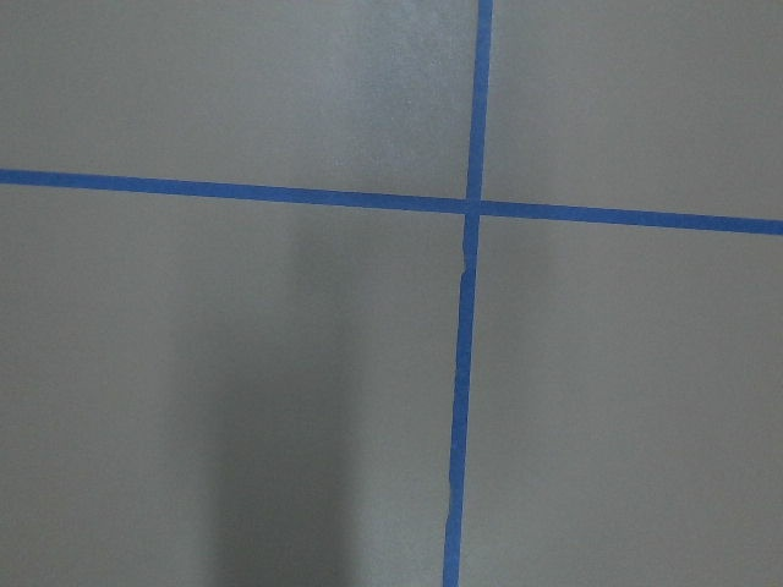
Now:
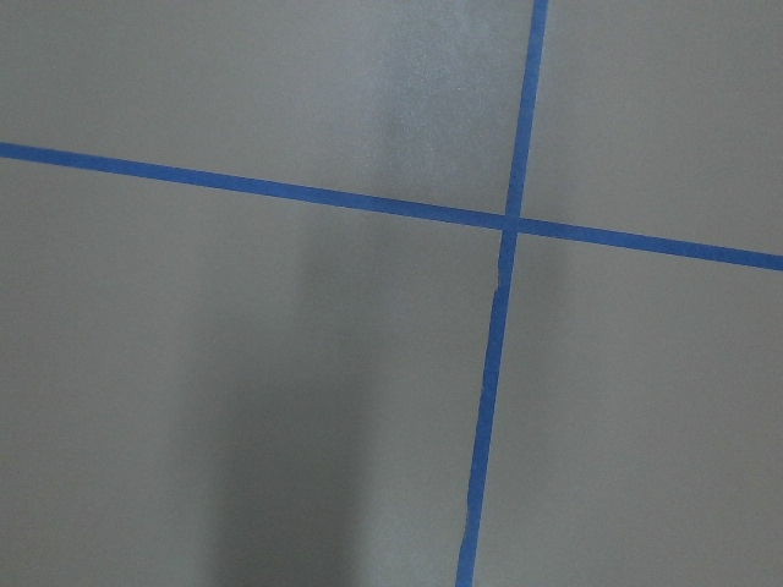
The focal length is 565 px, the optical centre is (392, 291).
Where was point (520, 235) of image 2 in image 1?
[482, 217]
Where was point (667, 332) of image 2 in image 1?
[632, 300]
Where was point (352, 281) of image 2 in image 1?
[322, 275]
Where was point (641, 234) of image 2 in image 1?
[600, 207]
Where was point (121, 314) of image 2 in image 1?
[99, 325]
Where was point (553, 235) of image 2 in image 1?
[514, 215]
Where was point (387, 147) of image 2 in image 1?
[346, 141]
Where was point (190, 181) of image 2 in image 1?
[156, 190]
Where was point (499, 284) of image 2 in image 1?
[465, 267]
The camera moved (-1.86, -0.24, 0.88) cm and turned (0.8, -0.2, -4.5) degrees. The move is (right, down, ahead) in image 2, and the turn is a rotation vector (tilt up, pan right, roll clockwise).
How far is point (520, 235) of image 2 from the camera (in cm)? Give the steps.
Same point in image 1: (482, 217)
Lens distortion: small
With the camera's turn undone = (482, 217) rotated by (-0.8, 0.2, 4.5) degrees = (489, 232)
Parallax in x = 489 - 520 = -31 px
Pixels from centre = 489 - 392 = 97 px
Depth = (focal length * move right - pixels from centre * move ahead) / parallax = (565 * (-1.86) - 97 * 0.88) / (-31) = (-1050.9 - 85.36) / (-31) = -1136.26 / (-31) = 36.7 cm
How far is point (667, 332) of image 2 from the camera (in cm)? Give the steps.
Same point in image 1: (632, 300)
Lens distortion: small
With the camera's turn undone = (632, 300) rotated by (-0.8, 0.2, 4.5) degrees = (633, 327)
Parallax in x = 633 - 667 = -34 px
Pixels from centre = 633 - 392 = 241 px
Depth = (focal length * move right - pixels from centre * move ahead) / parallax = (565 * (-1.86) - 241 * 0.88) / (-34) = (-1050.9 - 212.08) / (-34) = -1262.98 / (-34) = 37.1 cm
